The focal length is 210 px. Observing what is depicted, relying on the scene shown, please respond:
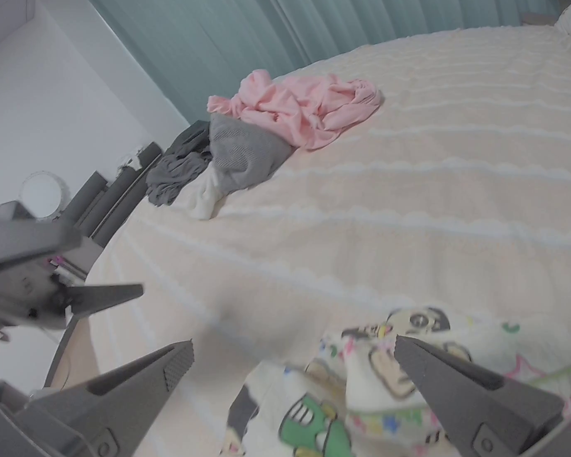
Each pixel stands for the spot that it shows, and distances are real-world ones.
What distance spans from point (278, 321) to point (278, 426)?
0.093m

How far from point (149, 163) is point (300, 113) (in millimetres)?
2275

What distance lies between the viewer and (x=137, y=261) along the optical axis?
0.438 m

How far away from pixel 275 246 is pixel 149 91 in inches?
102.66

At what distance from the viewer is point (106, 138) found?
170.7 cm

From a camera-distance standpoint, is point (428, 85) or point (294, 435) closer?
point (294, 435)

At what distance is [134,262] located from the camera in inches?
17.79

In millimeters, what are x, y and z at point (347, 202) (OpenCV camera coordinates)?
(67, -29, 228)

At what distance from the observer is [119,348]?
0.904 ft

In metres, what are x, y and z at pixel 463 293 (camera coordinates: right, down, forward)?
(0.124, 0.044, 0.119)

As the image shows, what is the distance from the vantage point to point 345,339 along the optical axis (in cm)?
13.4

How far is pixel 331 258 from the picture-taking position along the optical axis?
0.637 feet

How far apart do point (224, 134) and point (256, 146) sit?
66mm

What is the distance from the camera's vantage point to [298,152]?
0.355m

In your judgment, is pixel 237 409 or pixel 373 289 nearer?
pixel 237 409

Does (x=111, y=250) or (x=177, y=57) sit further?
(x=177, y=57)

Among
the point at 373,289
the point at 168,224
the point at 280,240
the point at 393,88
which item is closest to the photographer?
the point at 373,289

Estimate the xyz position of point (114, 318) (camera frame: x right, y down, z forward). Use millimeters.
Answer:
(-348, 178, 343)

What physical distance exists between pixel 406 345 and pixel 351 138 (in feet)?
0.985

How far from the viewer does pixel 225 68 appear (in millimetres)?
1489

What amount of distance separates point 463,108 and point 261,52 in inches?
62.17

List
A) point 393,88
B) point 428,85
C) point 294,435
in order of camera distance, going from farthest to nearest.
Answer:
point 393,88, point 428,85, point 294,435

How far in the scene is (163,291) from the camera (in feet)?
1.008
